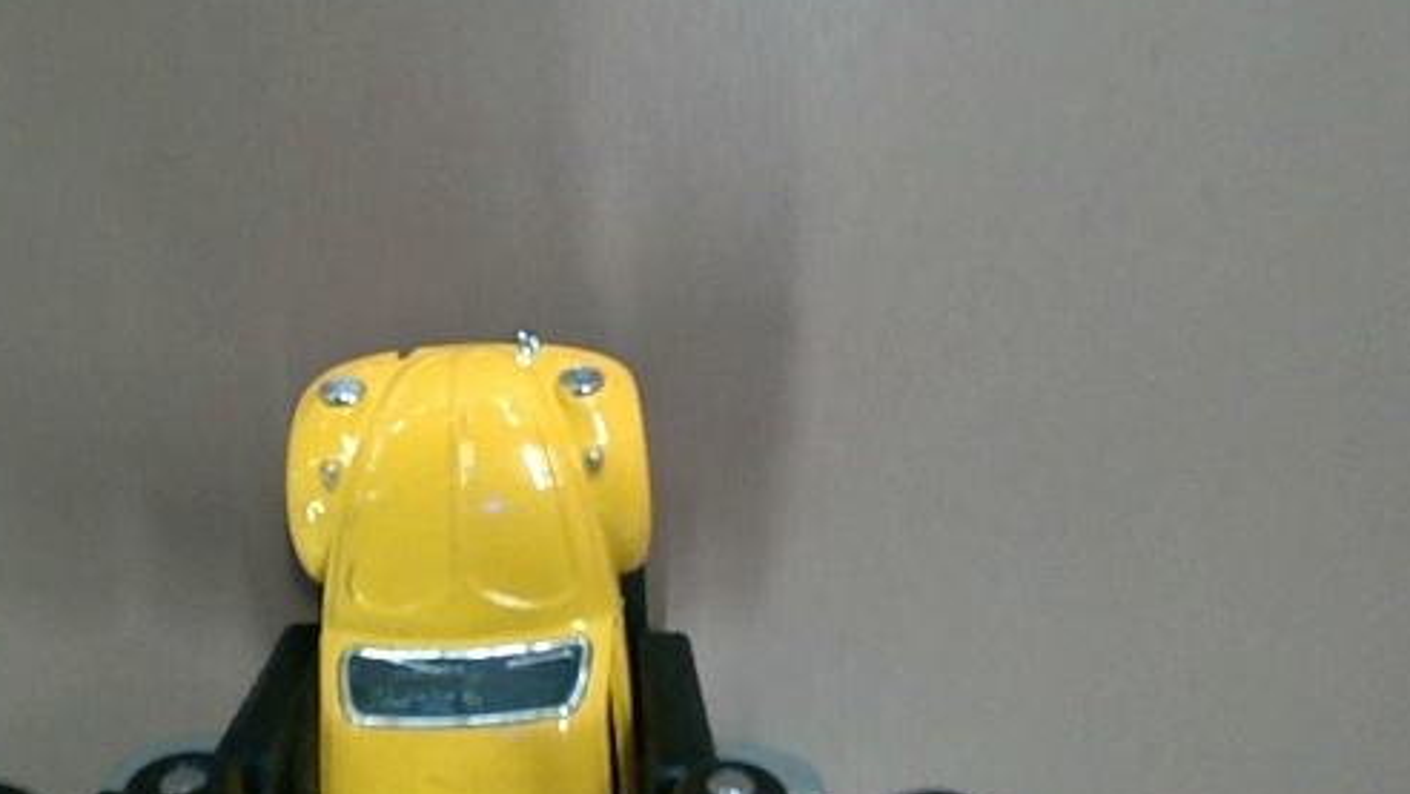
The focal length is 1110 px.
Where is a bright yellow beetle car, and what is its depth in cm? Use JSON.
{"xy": [465, 482], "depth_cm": 12.9}
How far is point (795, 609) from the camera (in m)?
0.162
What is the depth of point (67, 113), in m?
0.155
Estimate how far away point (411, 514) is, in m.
0.129
